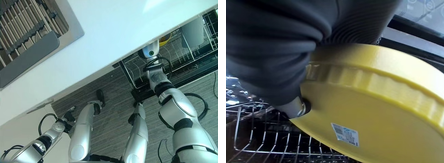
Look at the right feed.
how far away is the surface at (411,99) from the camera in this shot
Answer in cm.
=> 6.7
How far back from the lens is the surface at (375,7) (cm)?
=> 5.7
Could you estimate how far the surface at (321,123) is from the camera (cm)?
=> 16.3
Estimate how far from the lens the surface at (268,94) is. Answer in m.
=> 0.068
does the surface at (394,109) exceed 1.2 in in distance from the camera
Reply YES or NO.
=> YES
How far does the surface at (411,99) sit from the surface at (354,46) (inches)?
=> 2.0
